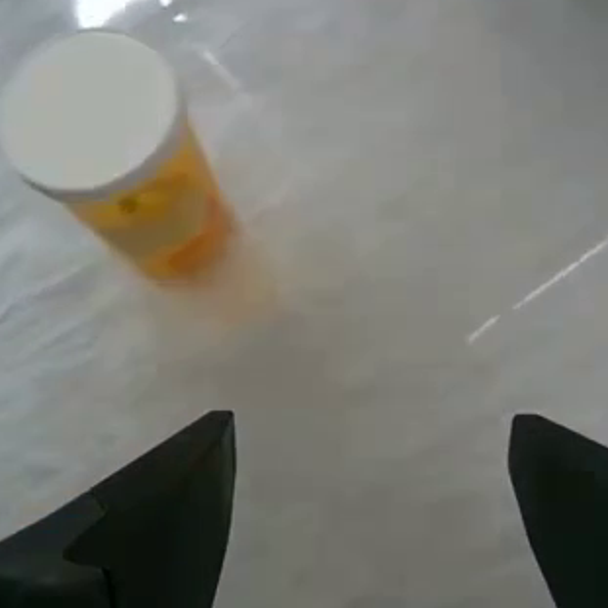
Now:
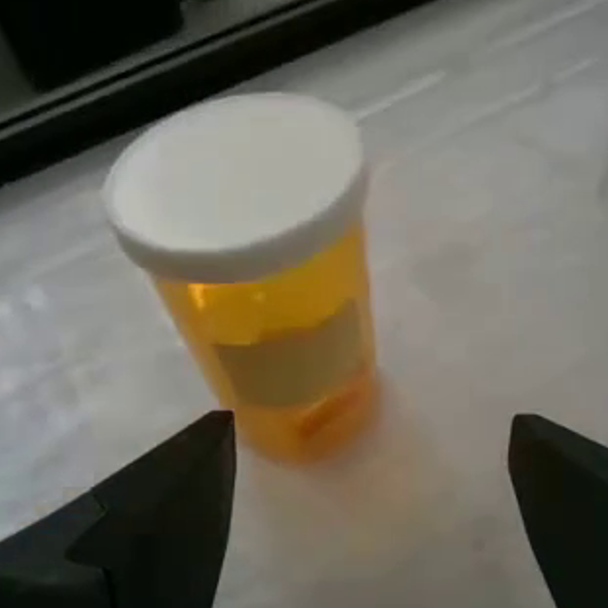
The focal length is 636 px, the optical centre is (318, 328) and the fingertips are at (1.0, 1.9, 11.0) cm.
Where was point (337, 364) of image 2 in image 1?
[191, 219]
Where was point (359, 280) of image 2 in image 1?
[201, 167]
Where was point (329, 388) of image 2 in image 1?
[189, 234]
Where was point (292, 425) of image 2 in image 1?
[165, 259]
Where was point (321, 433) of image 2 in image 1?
[187, 260]
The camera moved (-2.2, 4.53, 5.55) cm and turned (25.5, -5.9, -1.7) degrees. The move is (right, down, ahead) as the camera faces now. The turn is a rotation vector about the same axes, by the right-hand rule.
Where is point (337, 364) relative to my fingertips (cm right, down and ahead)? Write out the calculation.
Same point in image 1: (191, 219)
Lens distortion: small
Corrected for the turn = (191, 219) rotated by (-25.5, 5.9, 1.7) degrees = (256, 505)
Disparity in y = 505 - 364 = 141 px
Pixels from centre = 505 - 328 = 177 px
Depth = (focal length * move down - pixels from centre * move ahead) / disparity = (636 * 4.53 - 177 * 5.55) / 141 = (2881.08 - 982.35) / 141 = 1898.73 / 141 = 13.5 cm
Right of the camera = (x - centre x) * depth / focal length = (337 - 318) * 13.5 / 636 = 0.4 cm
Down from the camera = (y - centre y) * depth / focal length = (364 - 328) * 13.5 / 636 = 0.8 cm
From the fingertips = (right, down, depth) - fingertips = (0.4, 0.8, 13.5) - (1.0, 1.9, 11.0) = (-0.6, -1.1, 2.5) cm
Is that point where the fingertips would close? no
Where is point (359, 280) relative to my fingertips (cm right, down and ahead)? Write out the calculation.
Same point in image 1: (201, 167)
Lens distortion: small
Corrected for the turn = (201, 167) rotated by (-25.5, 5.9, 1.7) degrees = (270, 453)
Disparity in y = 453 - 280 = 173 px
Pixels from centre = 453 - 328 = 125 px
Depth = (focal length * move down - pixels from centre * move ahead) / disparity = (636 * 4.53 - 125 * 5.55) / 173 = (2881.08 - 693.75) / 173 = 2187.33 / 173 = 12.6 cm
Right of the camera = (x - centre x) * depth / focal length = (359 - 318) * 12.6 / 636 = 0.8 cm
Down from the camera = (y - centre y) * depth / focal length = (280 - 328) * 12.6 / 636 = -1.0 cm
From the fingertips = (right, down, depth) - fingertips = (0.8, -1.0, 12.6) - (1.0, 1.9, 11.0) = (-0.2, -2.9, 1.6) cm
Is that point where the fingertips would close? no
